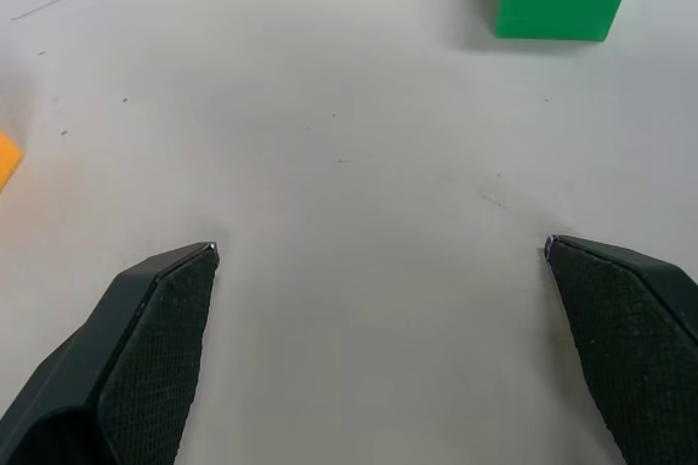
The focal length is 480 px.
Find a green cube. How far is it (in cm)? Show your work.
Position in the image: (539, 6)
Endpoints: (500, 6), (616, 10)
Apparent size = √((616 - 500)² + (10 - 6)²) = 116 px
Physical size ≈ 3.1 cm
Depth = focal length · physical size / apparent size = 480 · 3.1 / 116 = 12.8 cm
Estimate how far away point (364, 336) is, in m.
0.095
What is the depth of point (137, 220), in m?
0.116
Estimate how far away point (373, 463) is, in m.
0.082
